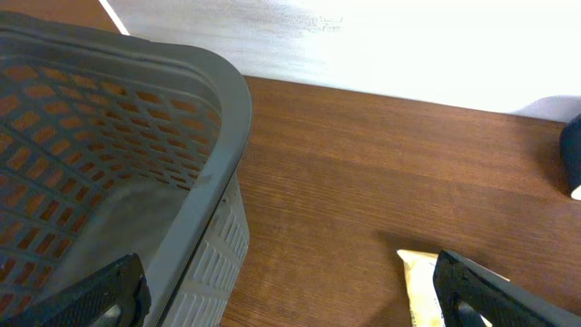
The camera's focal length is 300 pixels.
Q: how far are the fingertips from the grey basket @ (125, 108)?
about 270 millimetres

